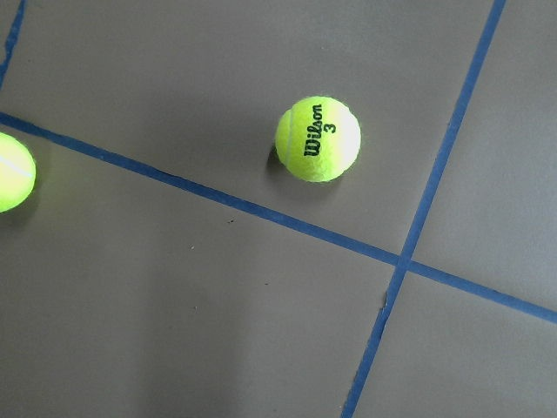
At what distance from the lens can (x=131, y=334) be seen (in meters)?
0.365

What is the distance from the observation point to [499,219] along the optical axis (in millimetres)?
362

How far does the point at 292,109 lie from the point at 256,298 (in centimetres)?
16.9

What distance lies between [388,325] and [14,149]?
0.349 meters

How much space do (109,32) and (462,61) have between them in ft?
1.045

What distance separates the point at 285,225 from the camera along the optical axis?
1.191ft

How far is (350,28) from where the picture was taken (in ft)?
1.183

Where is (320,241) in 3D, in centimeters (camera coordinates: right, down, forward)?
(3.7, 3.1, 36.3)

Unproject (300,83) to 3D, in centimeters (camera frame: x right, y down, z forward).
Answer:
(1.9, -11.2, 36.2)

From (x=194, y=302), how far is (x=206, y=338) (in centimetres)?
3.4

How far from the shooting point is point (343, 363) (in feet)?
1.194

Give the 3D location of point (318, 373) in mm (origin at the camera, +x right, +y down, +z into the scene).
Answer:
(36, 150, 364)

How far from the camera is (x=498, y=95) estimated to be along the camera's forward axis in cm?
36.0

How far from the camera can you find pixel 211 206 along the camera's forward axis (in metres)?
0.363

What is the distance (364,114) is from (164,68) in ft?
0.603

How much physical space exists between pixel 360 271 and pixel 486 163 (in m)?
0.148

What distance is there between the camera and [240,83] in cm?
36.2

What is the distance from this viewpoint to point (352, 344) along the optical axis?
1.193 ft
